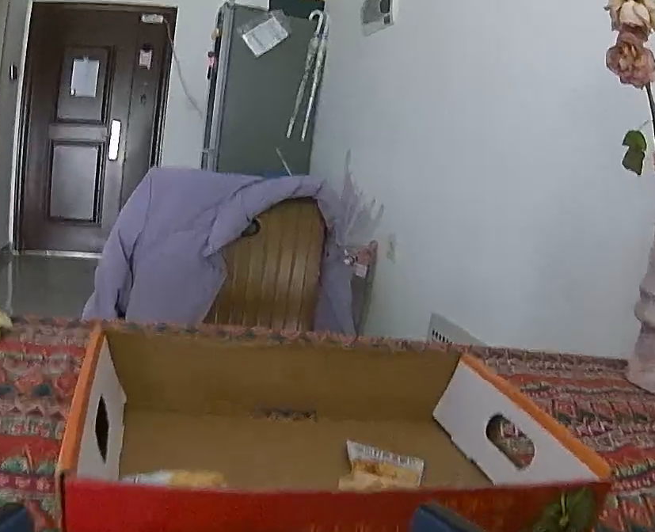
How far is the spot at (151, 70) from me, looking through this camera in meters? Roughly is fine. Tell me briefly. From where the picture was taken, the spot at (151, 70) is about 4.5 m away.
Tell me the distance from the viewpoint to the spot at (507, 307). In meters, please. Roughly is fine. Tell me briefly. Measured from the camera, the spot at (507, 307) is 1.4 m away.
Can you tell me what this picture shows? An open cardboard box with a couple of small packets inside sits on a patterned red cloth, with a chair draped in a purple garment and a dark door behind it.
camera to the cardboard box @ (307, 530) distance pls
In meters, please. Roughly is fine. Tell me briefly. From the lens, the cardboard box @ (307, 530) is about 0.3 m away.
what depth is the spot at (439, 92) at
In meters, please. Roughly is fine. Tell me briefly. From the lens, the spot at (439, 92) is about 1.9 m away.
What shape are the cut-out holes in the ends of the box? Oval
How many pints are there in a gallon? There are eight pints in a gallon.
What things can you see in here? There's an open box, small packets, a patterned cloth, a chair with a purple garment over it, a door, a tall grey cabinet or fridge, and some pink flowers.
